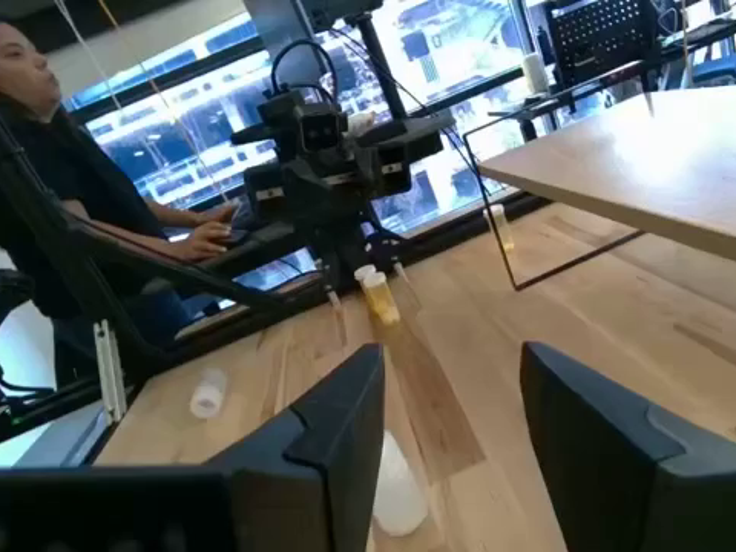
<question>Which is the more faraway one, the spot at pixel x=584, y=327 or the spot at pixel x=132, y=160? Reply in plain English.</question>
<answer>Farther: the spot at pixel x=132, y=160</answer>
<question>Please determine how far apart the spot at pixel x=680, y=129 and the spot at pixel x=649, y=157 are. (Unit: mm) Reply in plain English.</question>
<answer>They're about 63 millimeters apart.</answer>
<question>What distance is the spot at pixel x=649, y=157 from the camera at (mm)? Reply in plain English.</question>
<answer>Around 311 millimeters.</answer>
<question>What is the Euclidean distance between the spot at pixel x=684, y=48 and the spot at pixel x=474, y=59 (mm)? Reply in plain English.</question>
<answer>About 1261 millimeters apart.</answer>
